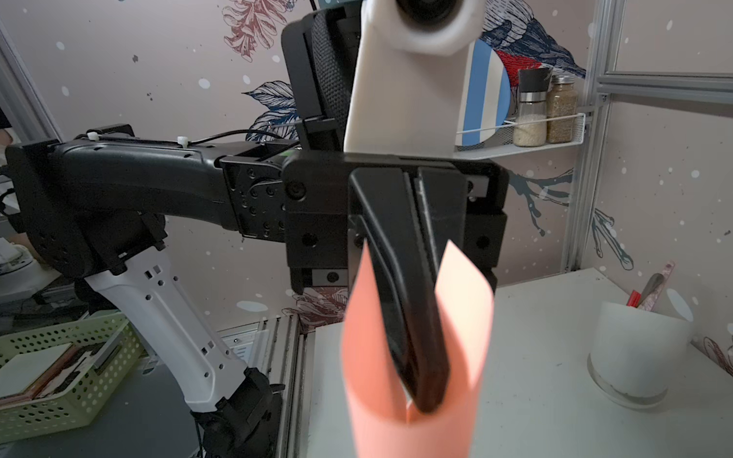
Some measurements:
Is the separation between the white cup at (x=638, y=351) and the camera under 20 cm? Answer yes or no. No.
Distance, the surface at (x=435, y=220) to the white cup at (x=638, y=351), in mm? 501 mm.
